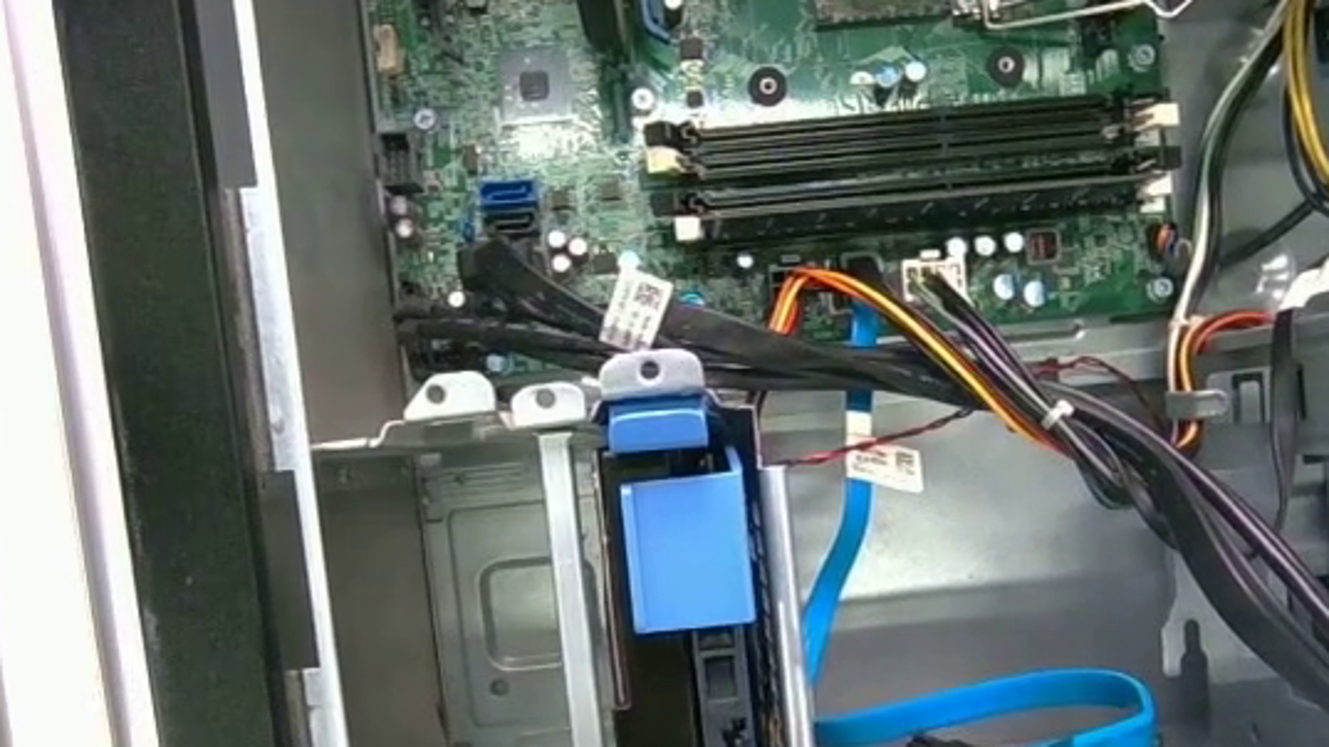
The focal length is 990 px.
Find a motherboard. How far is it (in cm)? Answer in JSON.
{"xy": [709, 92], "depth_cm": 30.2}
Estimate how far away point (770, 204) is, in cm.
29.4
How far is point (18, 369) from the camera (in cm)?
14.6
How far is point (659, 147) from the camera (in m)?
0.286
